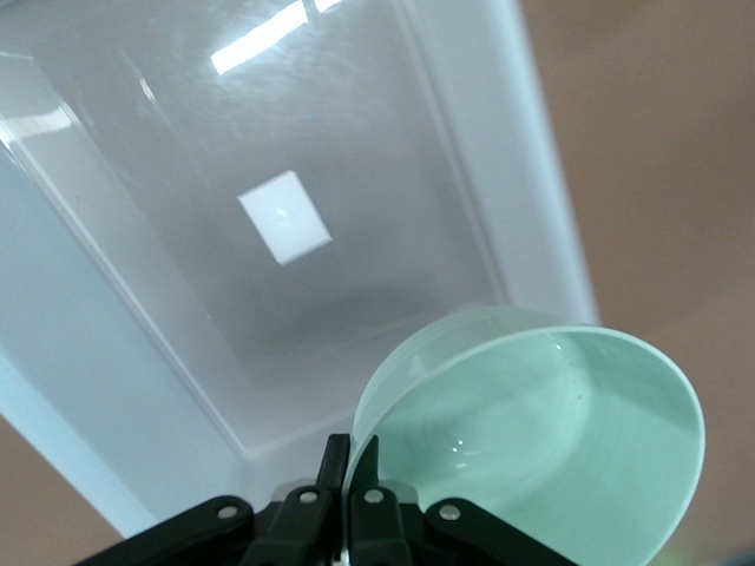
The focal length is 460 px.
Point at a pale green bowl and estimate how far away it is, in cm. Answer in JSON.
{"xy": [568, 429], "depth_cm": 18.6}
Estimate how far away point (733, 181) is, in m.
0.293
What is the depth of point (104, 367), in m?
0.235
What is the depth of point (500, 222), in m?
0.283
